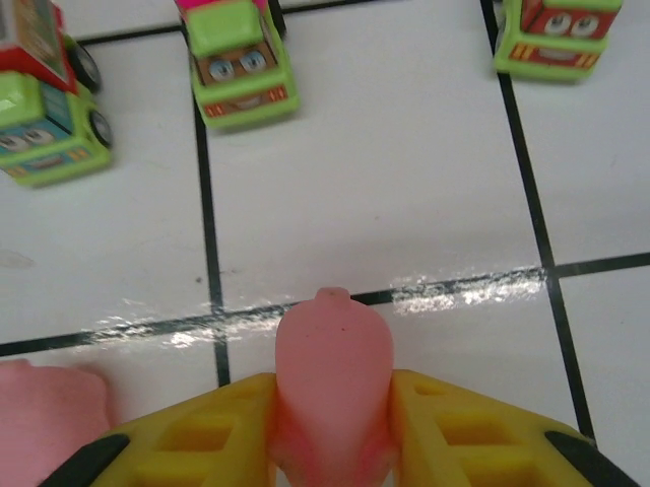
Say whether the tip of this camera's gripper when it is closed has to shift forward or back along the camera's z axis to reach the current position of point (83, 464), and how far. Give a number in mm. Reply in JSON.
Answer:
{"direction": "back", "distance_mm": 36}

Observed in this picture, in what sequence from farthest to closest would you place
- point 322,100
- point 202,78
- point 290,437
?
point 322,100 > point 202,78 > point 290,437

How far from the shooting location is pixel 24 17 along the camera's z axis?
0.340 feet

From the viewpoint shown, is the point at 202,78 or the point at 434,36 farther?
the point at 434,36

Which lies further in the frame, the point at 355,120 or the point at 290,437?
the point at 355,120

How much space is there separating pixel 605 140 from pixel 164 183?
140 millimetres

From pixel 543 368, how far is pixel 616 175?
6.4 cm

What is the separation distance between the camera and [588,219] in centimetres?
12.0

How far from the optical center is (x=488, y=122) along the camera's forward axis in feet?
0.415

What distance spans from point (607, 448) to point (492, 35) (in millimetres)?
130

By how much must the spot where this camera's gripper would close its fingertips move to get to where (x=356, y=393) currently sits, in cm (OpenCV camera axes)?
(0.5, -0.3, -0.7)

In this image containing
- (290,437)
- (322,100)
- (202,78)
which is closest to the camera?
(290,437)

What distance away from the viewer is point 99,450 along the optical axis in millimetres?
60

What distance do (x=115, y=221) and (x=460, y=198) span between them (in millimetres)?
108

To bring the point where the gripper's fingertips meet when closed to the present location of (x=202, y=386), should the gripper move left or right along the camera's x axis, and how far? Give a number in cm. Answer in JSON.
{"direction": "left", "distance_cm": 3.8}

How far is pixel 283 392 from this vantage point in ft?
0.292

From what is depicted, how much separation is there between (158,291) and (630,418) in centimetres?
14.0

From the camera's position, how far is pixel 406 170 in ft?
0.410

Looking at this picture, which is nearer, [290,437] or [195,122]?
[290,437]

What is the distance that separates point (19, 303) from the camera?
0.123 metres

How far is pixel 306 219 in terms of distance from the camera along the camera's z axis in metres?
0.124

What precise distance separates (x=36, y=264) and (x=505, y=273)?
0.145m

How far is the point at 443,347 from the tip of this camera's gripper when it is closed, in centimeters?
4.0

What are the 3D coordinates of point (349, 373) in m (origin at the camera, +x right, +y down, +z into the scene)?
(0.006, 0.028, 0.088)

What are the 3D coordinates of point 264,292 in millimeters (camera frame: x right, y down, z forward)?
(-18, 14, 121)

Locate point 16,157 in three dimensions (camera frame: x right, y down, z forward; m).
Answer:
(-0.088, -0.026, 0.114)

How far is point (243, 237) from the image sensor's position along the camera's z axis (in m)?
0.124
